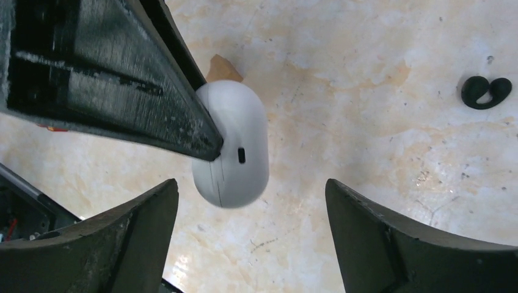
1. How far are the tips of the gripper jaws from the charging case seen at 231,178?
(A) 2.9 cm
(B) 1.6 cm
(A) 2.9 cm
